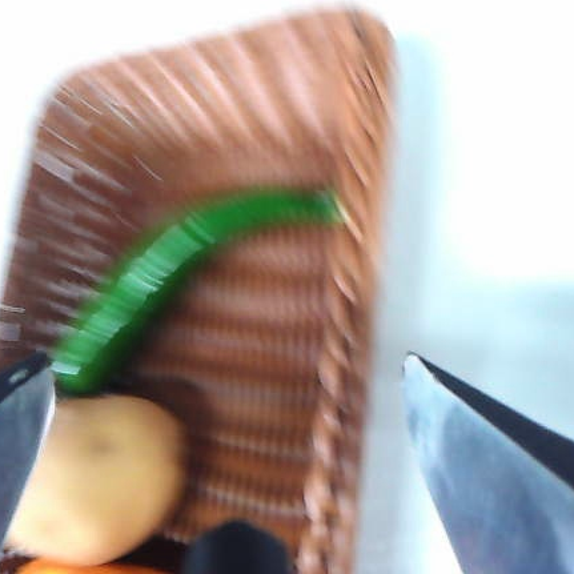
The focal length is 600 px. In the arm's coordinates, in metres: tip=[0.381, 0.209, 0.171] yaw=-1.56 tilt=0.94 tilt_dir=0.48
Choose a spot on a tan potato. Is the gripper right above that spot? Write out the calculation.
Tan potato: at (73, 510)
Where the gripper would land: (413, 447)
Gap right in the picture ≈ 0.025 m (as if seen from straight overhead; perspective puts the point's pixel left of the landing spot)
Gap up in the picture ≈ -0.031 m
Picture right, in the arm's axes = (cos(yaw), sin(yaw)) = (cos(-1.56), sin(-1.56)) = (0.011, -1.000)
Picture up, in the arm's axes = (-sin(yaw), cos(yaw)) = (1.000, 0.011)
Move = gap right × picture right + gap up × picture up = 0.025 × (0.011, -1.000) + (-0.031) × (1.000, 0.011) = (-0.031, -0.025) m
Goal = tip + move = (0.381, 0.209) + (-0.031, -0.025) = (0.350, 0.184) m
Length of the move = √((-0.031)² + (-0.025)²) = 0.040 m
Lined up (within 0.02 m)? 0.040 ≥ 0.02, so no
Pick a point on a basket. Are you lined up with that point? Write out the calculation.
Basket: at (257, 357)
Where the gripper would land: (413, 447)
Gap right in the picture ≈ -0.064 m
Gap up in the picture ≈ 0.042 m
Picture right, in the arm's axes = (cos(yaw), sin(yaw)) = (cos(-1.56), sin(-1.56)) = (0.011, -1.000)
Picture up, in the arm's axes = (-sin(yaw), cos(yaw)) = (1.000, 0.011)
Move = gap right × picture right + gap up × picture up = -0.064 × (0.011, -1.000) + 0.042 × (1.000, 0.011) = (0.041, 0.064) m
Goal = tip + move = (0.381, 0.209) + (0.041, 0.064) = (0.422, 0.273) m
Length of the move = √(0.041² + 0.064²) = 0.076 m
Lined up (within 0.02 m)? 0.076 ≥ 0.02, so no
